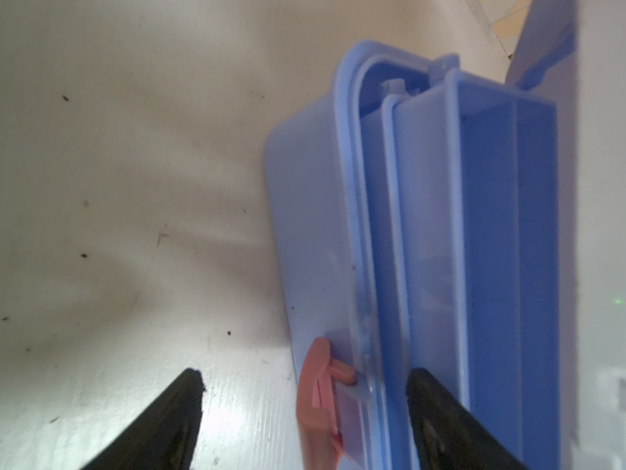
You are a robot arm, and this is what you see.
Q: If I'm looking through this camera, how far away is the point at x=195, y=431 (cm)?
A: 8.8 cm
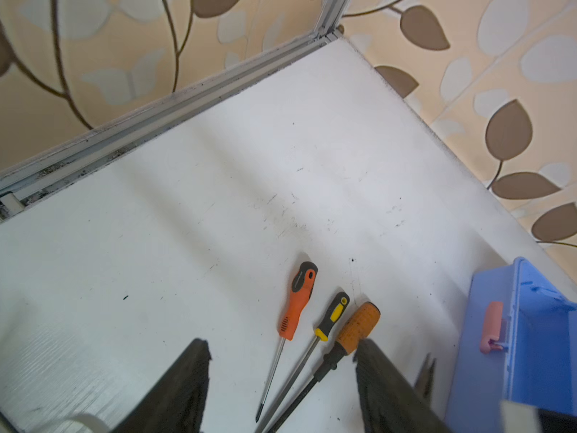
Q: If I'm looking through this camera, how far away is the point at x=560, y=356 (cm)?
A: 35.8 cm
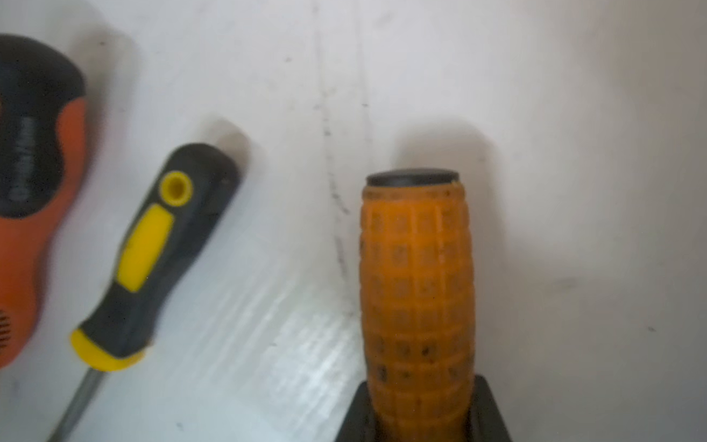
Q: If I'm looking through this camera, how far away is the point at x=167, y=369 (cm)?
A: 11.7 cm
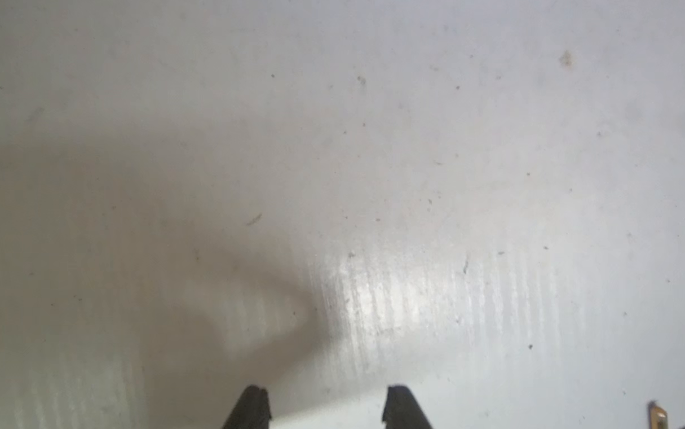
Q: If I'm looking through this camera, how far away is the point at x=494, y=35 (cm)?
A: 11.6 cm
